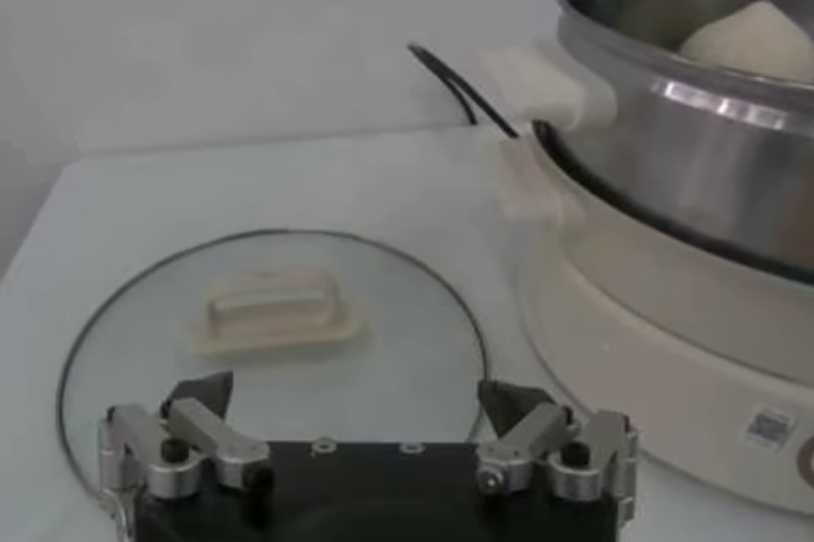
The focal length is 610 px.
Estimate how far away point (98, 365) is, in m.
0.402
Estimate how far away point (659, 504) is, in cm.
31.1
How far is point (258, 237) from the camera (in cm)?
50.3
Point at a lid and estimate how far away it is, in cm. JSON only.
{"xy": [315, 313], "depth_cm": 37.8}
